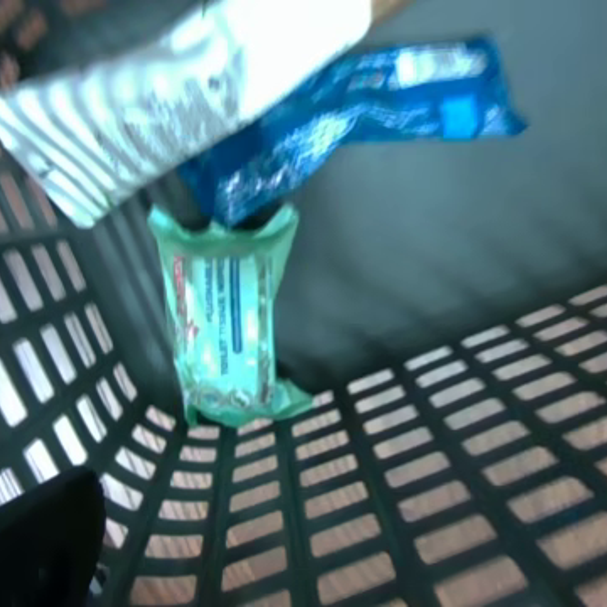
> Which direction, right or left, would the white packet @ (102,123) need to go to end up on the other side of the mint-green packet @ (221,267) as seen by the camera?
right
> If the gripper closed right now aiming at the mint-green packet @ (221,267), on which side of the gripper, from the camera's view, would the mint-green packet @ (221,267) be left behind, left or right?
left
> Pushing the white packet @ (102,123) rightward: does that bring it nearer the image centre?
yes
